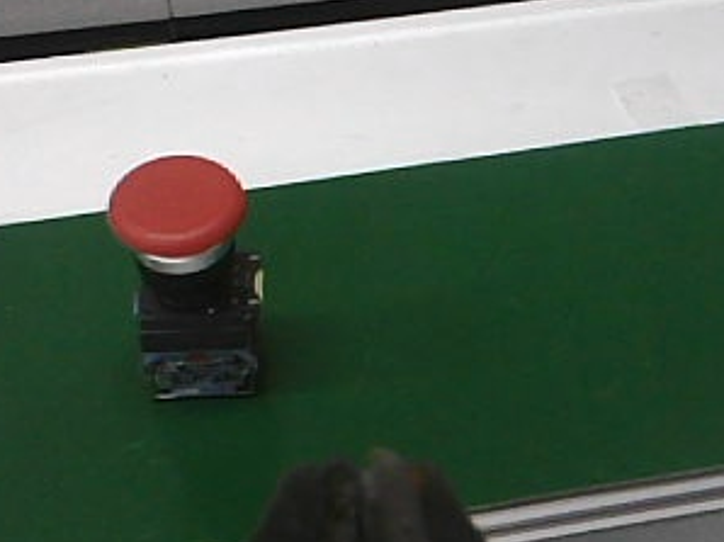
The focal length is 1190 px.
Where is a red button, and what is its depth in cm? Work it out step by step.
Pixel: (178, 207)
Opposite edges: (110, 206), (246, 206)
Size in the image = 246 - 110 = 136 px
Physical size ≈ 3.7 cm
Depth = focal length × physical size / size in the image = 1190 × 3.7 / 136 = 32.4 cm
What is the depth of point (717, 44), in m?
0.597
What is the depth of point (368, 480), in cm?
11.2
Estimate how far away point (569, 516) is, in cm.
34.8
